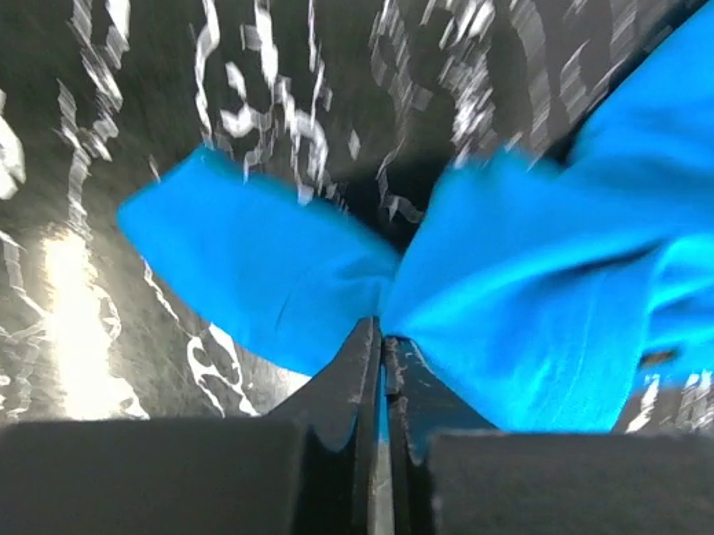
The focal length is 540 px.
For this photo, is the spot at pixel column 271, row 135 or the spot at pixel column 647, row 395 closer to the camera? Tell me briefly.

The spot at pixel column 271, row 135 is closest.

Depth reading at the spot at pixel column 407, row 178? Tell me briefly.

Roughly 30.6 cm from the viewpoint.

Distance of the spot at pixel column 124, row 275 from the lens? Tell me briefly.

Somewhere near 27.2 cm.

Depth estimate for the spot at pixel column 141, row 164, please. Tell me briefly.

Maybe 26.7 cm.

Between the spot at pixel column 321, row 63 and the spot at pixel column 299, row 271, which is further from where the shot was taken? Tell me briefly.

The spot at pixel column 321, row 63 lies farther out.

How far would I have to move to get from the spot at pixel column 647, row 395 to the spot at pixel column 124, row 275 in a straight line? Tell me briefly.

The distance is about 35.9 cm.

